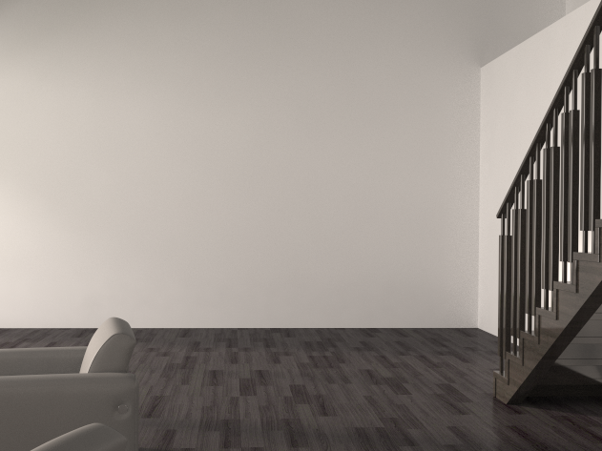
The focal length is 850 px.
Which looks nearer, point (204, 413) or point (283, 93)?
point (204, 413)

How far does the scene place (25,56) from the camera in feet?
30.5

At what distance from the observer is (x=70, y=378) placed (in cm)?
357

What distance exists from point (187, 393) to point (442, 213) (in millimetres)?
4666

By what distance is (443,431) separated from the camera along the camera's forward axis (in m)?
4.89

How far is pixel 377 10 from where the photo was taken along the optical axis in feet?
31.5

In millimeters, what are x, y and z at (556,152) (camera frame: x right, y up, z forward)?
(1476, 424, 4857)

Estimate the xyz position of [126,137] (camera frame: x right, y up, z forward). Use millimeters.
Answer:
(-1937, 974, 9401)

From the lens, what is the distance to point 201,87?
31.0 feet

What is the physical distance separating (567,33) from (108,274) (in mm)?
5390

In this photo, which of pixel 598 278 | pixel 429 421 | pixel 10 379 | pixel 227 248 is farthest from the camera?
pixel 227 248

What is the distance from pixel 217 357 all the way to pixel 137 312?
7.30 feet

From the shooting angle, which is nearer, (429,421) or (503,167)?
(429,421)

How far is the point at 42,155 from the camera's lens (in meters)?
9.33

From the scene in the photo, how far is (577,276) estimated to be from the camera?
4.49 metres

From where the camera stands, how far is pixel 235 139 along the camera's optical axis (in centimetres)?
949

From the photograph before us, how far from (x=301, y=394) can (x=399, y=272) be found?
3.96 metres

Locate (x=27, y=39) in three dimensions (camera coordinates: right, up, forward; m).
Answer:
(-3.01, 2.04, 9.31)

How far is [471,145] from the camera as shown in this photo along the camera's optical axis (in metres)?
9.70

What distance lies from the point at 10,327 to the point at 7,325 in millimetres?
46

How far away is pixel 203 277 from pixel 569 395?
4.68 metres

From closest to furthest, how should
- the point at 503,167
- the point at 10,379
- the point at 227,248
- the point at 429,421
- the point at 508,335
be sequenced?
the point at 10,379
the point at 429,421
the point at 508,335
the point at 503,167
the point at 227,248

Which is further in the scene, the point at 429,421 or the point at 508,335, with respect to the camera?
the point at 508,335
